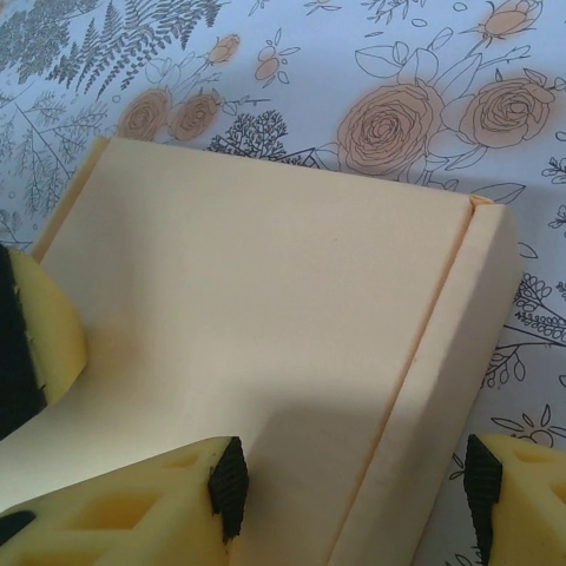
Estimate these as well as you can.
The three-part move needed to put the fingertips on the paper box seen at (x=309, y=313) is 0 in left, 1 in up and 1 in forward.
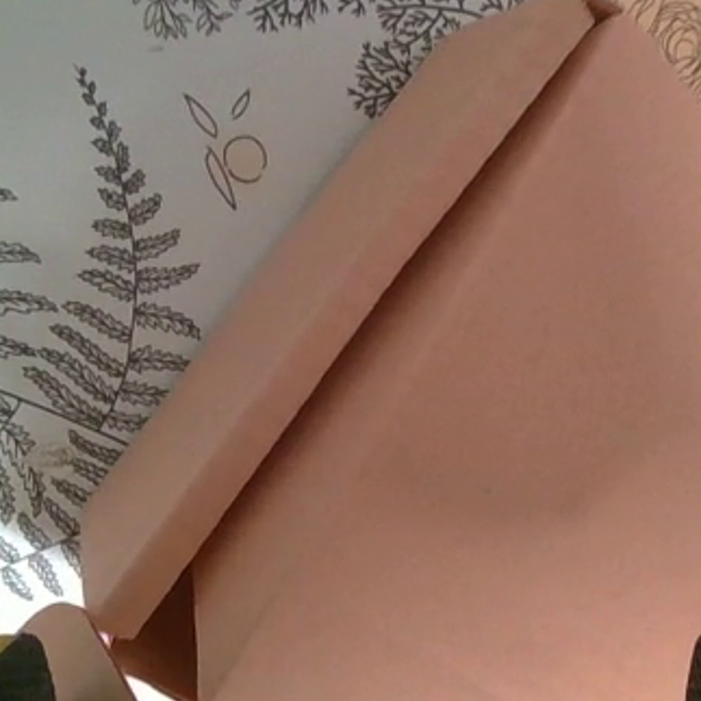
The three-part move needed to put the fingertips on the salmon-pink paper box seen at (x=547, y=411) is 1 in right, 1 in up and 1 in forward.
